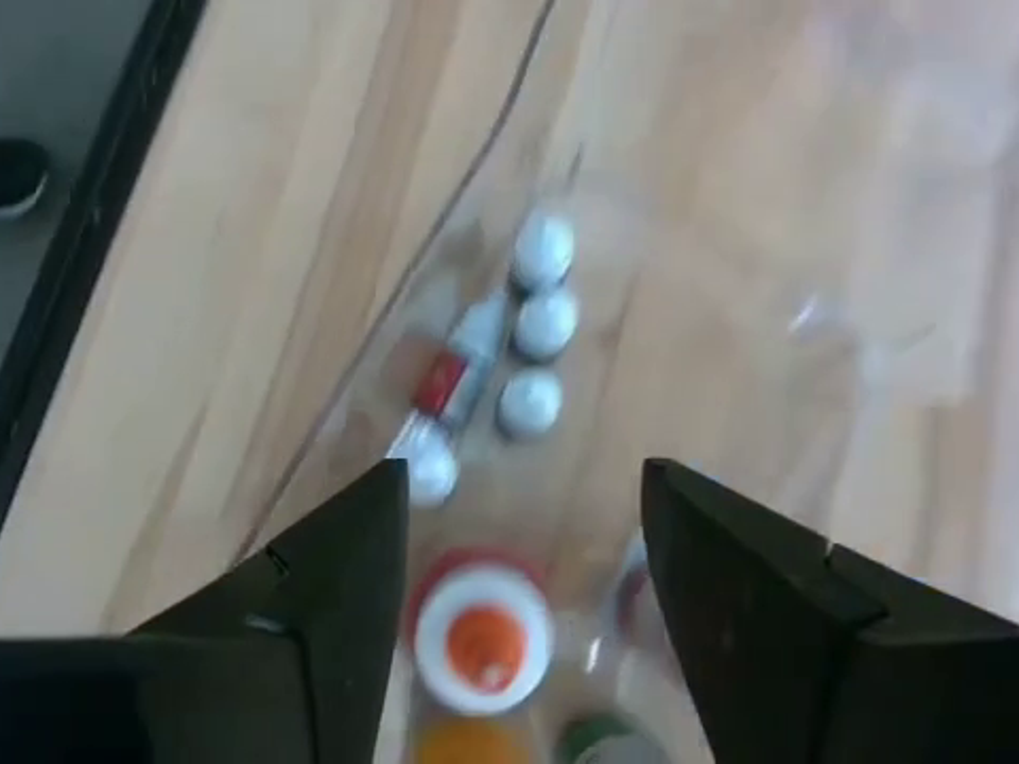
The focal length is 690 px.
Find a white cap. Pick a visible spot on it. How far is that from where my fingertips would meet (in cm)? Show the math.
Where the fingertips would meet: at (542, 495), depth ≈ 10.9 cm
White cap: at (546, 242), depth ≈ 20.8 cm
Ahead = object depth - fingertip depth = 20.8 - 10.9 = 9.9 cm
Right of the fingertips ≈ 1.1 cm
Down from the fingertips ≈ -5.9 cm
Straight-line distance = √(ahead² + right² + down²) = √(9.9² + 1.1² + (-5.9)²) = 11.6 cm
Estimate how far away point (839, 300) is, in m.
0.258
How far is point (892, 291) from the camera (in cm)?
26.0
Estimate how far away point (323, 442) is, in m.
0.240
